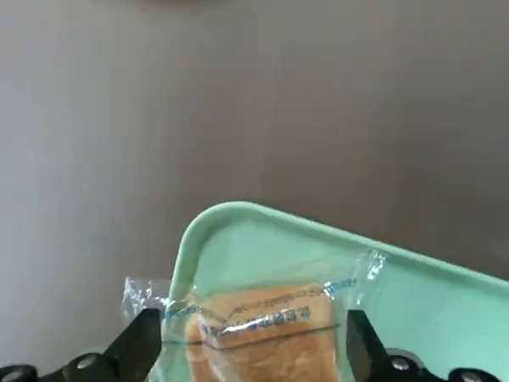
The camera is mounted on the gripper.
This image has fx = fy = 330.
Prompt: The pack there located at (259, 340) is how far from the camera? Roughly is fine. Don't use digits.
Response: Eighteen centimetres.

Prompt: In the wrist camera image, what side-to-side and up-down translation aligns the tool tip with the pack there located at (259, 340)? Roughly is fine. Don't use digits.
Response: Right zero centimetres / down two centimetres.

